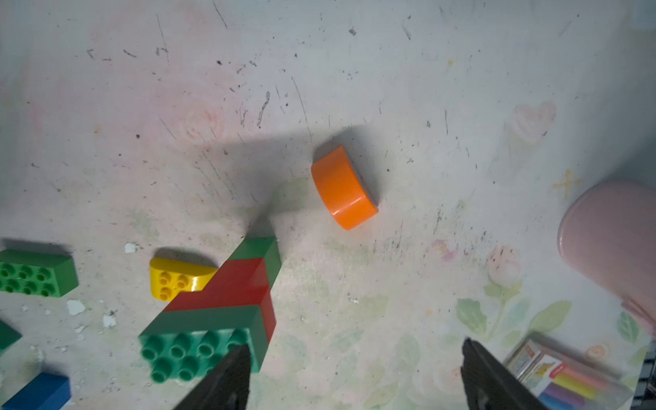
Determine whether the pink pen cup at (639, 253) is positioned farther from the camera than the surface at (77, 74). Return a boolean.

false

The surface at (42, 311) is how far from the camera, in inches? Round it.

12 in or so.

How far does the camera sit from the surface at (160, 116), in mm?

Depth: 241 mm.

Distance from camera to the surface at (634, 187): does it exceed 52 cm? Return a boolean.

false

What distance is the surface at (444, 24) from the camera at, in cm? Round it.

I'd say 20 cm.

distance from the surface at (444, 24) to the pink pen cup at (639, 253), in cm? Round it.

Roughly 22 cm.

